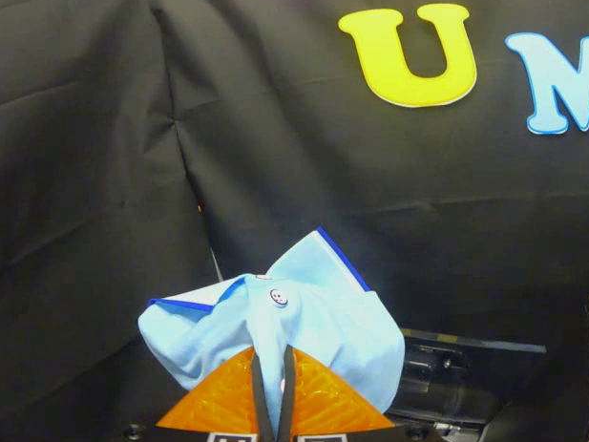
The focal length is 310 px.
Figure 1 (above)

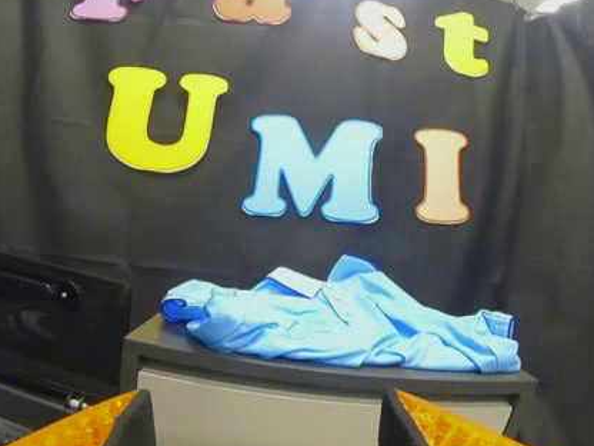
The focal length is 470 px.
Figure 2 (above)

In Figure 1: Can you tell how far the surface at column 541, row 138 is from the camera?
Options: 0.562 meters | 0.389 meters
0.562 meters
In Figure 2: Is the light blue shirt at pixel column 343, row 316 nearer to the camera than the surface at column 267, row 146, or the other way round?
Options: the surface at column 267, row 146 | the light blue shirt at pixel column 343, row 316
the light blue shirt at pixel column 343, row 316
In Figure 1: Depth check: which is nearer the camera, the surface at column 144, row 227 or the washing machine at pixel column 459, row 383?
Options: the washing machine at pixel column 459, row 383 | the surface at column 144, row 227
the washing machine at pixel column 459, row 383
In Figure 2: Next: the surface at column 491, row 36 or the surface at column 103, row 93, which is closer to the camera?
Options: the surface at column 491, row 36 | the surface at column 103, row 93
the surface at column 103, row 93
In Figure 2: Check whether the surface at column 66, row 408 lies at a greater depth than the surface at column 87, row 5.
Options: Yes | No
No
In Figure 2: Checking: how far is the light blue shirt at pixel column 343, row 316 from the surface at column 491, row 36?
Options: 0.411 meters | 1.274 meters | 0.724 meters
1.274 meters
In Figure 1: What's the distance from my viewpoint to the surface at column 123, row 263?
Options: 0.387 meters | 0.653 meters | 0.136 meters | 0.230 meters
0.653 meters
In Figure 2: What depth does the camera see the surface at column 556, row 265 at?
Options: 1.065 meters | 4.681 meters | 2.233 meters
1.065 meters
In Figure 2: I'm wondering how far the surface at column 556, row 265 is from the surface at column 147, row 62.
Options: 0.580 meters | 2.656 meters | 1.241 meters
1.241 meters
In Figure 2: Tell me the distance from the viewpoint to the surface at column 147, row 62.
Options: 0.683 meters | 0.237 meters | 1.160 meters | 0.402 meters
1.160 meters
